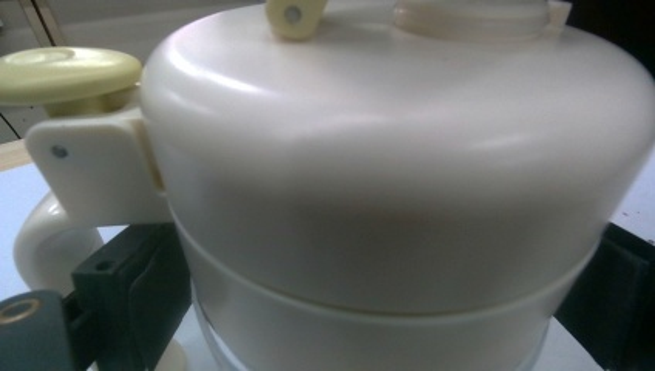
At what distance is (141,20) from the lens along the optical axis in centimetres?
116.3

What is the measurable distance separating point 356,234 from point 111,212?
42mm

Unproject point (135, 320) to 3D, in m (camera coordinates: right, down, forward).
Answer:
(-0.030, 0.021, 0.051)

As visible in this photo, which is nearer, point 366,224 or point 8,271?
point 366,224

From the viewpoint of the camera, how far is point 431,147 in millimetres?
31

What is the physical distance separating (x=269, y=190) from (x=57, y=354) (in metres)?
0.034

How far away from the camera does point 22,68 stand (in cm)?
4.9

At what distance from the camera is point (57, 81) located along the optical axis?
1.94 inches

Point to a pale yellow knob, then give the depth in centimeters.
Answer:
(62, 73), 5.0 centimeters

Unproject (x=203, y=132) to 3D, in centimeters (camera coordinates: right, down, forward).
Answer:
(-1.3, -0.6, 3.4)

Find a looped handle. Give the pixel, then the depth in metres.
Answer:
[42,238], 0.059 metres

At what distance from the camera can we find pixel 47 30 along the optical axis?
100.7 cm

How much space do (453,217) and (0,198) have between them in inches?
10.43

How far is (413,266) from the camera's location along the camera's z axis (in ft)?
0.112

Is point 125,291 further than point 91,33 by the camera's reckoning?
No

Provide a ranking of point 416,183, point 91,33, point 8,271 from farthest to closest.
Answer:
point 91,33, point 8,271, point 416,183

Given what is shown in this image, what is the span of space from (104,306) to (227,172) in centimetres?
3.4

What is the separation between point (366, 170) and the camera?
0.101 feet

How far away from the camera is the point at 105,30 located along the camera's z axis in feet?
3.633
